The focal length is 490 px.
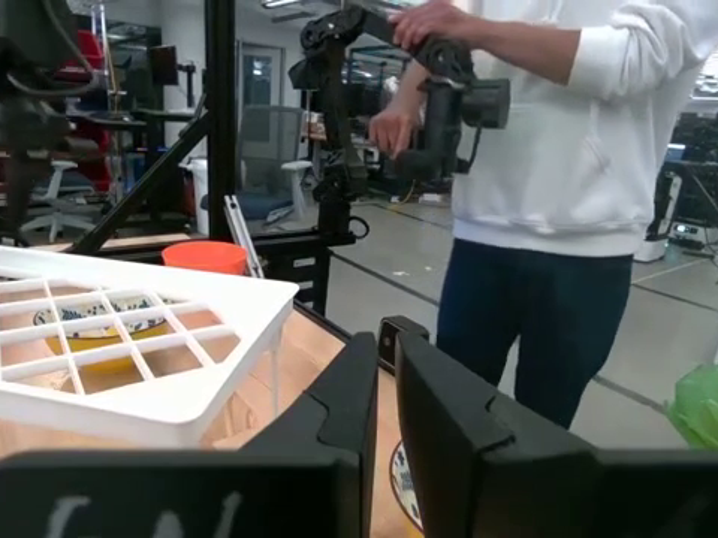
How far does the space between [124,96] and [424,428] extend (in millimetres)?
4087

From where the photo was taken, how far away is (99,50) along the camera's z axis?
3460 mm

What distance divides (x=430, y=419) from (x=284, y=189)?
123.60 inches

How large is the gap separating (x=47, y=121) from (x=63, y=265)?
208 mm

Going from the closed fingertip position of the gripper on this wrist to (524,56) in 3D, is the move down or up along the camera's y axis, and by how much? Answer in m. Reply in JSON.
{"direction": "up", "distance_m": 0.287}

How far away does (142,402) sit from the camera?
16.5cm

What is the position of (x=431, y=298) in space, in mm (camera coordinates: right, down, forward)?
(433, 176, 2919)

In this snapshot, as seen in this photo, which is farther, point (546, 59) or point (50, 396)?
point (546, 59)

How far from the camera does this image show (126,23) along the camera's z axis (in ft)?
11.57

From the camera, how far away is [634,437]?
174.2 centimetres

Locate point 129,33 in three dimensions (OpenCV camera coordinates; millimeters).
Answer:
(-1708, -1752, 3541)

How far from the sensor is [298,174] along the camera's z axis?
10.133 ft

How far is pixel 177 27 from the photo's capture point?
3.60 m

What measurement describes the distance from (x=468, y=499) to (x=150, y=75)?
13.296 ft

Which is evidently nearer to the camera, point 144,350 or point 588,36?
point 144,350

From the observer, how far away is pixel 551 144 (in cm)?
67.7

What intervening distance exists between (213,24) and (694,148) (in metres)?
4.31

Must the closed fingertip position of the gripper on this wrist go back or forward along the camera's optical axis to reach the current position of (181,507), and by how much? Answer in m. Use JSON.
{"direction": "back", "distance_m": 0.076}

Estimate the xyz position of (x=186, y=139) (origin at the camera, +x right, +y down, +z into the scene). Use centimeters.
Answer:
(-26.1, -19.5, 72.4)

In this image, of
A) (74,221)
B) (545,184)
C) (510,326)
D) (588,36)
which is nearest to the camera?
(588,36)

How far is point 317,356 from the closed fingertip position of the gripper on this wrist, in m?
0.42

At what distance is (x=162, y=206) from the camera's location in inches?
147.09

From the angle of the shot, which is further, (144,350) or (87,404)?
(144,350)

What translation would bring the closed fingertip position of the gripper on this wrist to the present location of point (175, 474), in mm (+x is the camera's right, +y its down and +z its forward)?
(-20, -6, -76)

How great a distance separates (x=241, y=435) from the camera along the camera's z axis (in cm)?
38.3

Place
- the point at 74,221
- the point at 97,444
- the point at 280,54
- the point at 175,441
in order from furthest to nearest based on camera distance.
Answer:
the point at 280,54 → the point at 74,221 → the point at 97,444 → the point at 175,441

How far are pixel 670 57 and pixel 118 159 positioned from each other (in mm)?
3725
